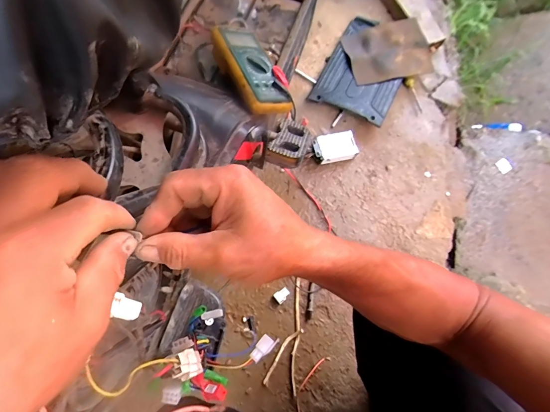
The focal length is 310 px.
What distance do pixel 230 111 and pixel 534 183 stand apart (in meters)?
1.13

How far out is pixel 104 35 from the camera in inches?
4.51

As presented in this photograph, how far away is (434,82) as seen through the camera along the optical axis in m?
0.97

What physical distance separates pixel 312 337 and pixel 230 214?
62.0 centimetres

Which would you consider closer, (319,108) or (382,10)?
(319,108)

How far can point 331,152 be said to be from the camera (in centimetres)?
83.9

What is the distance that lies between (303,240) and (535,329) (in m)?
0.22

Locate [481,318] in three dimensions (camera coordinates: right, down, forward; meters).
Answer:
(0.202, 0.110, 0.303)

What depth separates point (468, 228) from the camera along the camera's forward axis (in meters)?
1.02

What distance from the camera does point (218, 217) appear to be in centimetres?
21.6

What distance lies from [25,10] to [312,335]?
76.0cm

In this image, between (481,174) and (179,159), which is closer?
(179,159)

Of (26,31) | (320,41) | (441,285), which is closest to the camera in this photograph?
(26,31)

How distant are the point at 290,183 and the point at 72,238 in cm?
69.4

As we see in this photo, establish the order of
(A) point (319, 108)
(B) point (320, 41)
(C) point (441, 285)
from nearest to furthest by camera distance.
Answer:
(C) point (441, 285)
(A) point (319, 108)
(B) point (320, 41)

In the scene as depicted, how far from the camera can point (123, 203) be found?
0.26 metres

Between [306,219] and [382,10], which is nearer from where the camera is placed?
[306,219]

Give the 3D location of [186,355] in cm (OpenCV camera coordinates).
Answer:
(-7.6, 12.9, 26.8)

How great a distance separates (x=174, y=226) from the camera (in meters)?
0.24

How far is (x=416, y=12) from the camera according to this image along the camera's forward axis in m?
0.96

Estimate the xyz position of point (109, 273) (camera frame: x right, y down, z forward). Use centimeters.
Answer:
(-9.6, 3.9, 18.0)

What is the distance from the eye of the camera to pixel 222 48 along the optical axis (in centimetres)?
54.6

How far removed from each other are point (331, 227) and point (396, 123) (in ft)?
1.25
